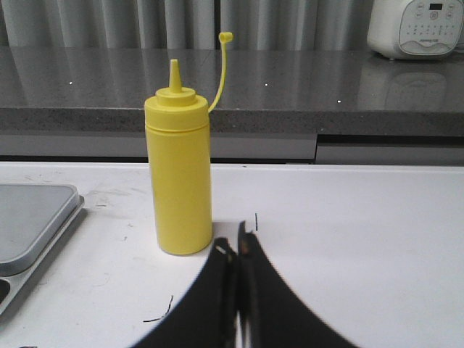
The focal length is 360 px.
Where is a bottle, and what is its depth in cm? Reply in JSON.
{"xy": [179, 176], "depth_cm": 34.9}
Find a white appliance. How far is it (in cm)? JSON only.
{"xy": [420, 27], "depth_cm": 86.6}
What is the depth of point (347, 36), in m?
1.116
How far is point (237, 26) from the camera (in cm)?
111.0
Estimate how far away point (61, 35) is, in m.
1.162
